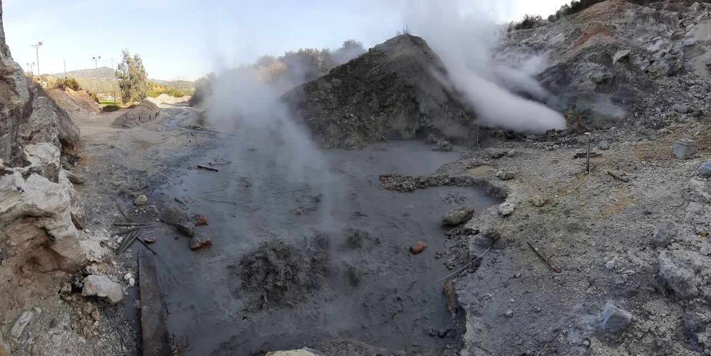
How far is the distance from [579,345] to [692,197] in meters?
3.06

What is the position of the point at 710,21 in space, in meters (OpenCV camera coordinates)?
(11.24, -4.95, 12.16)

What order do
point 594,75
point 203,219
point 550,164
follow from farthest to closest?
1. point 594,75
2. point 550,164
3. point 203,219

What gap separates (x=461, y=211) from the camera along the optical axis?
23.9ft

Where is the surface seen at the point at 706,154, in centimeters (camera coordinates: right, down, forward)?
(611, -41, 670)

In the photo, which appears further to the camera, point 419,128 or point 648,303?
point 419,128

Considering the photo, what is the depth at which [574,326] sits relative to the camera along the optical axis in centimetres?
421

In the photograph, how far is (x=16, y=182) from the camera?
13.1 ft

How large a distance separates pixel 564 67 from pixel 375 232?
10.2 meters

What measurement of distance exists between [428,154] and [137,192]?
781 centimetres

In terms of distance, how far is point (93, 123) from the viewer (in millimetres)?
16594

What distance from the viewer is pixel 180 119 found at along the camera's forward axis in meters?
18.5

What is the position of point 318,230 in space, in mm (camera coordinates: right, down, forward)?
(-661, 925, 6777)

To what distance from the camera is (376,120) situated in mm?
13453

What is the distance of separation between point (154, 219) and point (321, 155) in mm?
5421

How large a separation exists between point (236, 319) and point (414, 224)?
3686 mm

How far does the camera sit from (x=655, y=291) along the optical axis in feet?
13.7

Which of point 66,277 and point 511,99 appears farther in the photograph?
point 511,99

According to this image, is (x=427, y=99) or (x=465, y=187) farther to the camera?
(x=427, y=99)

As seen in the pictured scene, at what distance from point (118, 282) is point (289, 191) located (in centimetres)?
383

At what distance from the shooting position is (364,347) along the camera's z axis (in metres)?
4.60

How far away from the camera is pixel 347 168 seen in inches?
403

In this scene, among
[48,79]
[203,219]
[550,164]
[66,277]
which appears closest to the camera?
[66,277]
